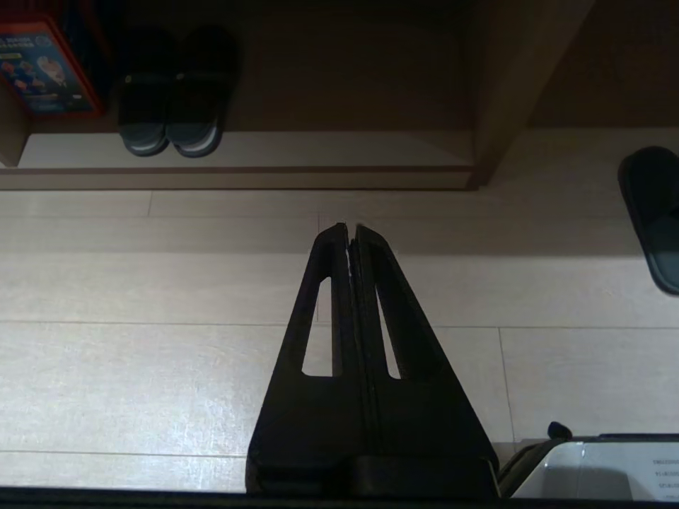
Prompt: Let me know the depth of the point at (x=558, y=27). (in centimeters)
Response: 53.3

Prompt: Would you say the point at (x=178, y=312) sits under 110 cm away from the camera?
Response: Yes.

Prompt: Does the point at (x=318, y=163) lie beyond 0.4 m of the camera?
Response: Yes.

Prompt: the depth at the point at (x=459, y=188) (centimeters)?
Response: 83.1

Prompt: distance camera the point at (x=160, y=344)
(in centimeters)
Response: 71.3

